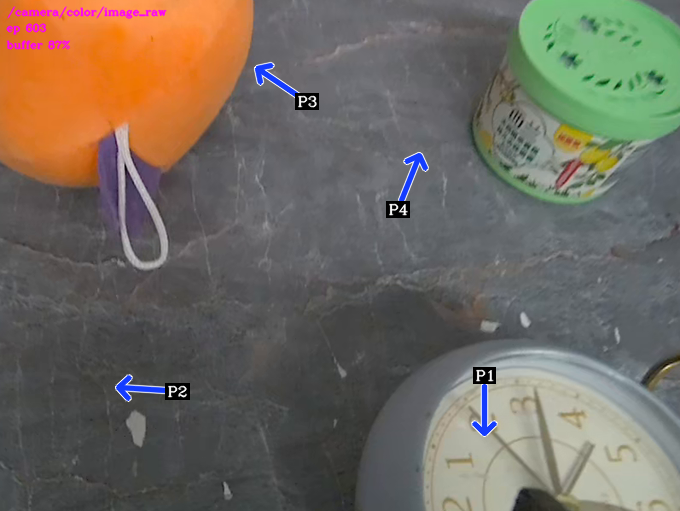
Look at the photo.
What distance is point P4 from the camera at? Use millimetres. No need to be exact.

257 mm or so.

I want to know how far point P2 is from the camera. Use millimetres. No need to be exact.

I'd say 182 mm.

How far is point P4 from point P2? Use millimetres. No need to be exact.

Just about 154 mm.

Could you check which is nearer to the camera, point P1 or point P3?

Point P1 is closer to the camera.

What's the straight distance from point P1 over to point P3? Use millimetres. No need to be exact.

That's roughly 180 mm.

